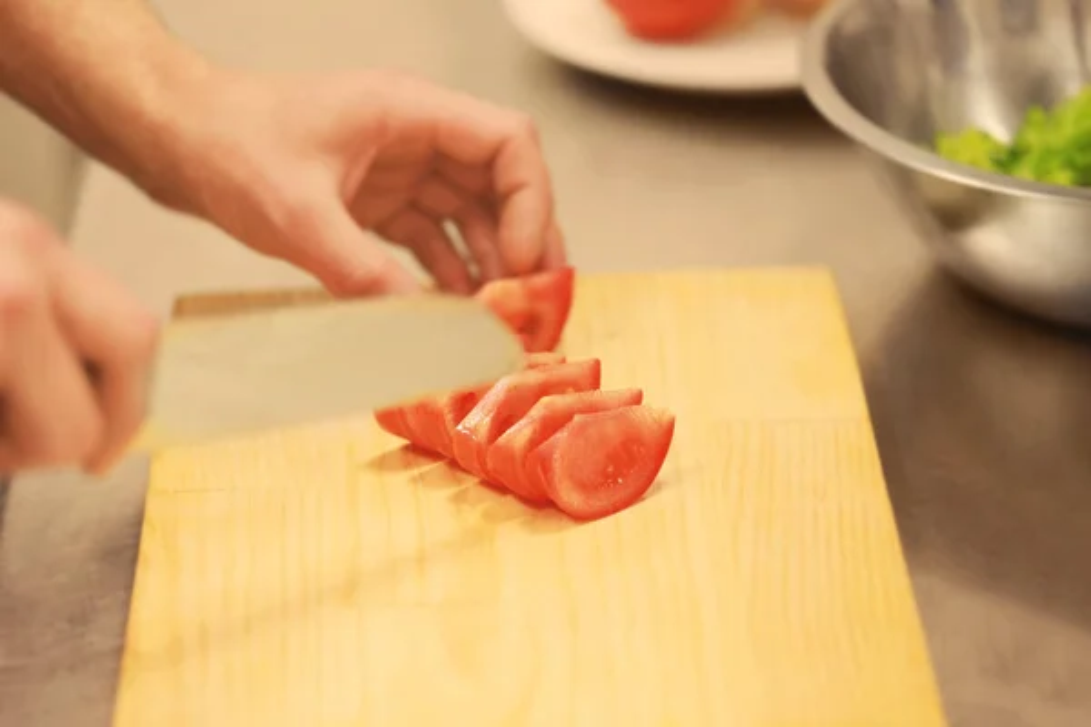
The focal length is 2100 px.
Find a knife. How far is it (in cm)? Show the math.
Location: (315, 362)
Edge pixels: (151, 391), (511, 333)
Span in pixels = sqrt((511 - 151)^2 + (391 - 333)^2) = 365 px
Actual span ≈ 15.5 cm
Distance from the camera = focal length * actual span / span in pixels = 2100 * 15.5 / 365 = 89.2 cm
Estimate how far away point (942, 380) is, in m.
1.141
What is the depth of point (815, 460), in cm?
101.7
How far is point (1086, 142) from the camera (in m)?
1.116
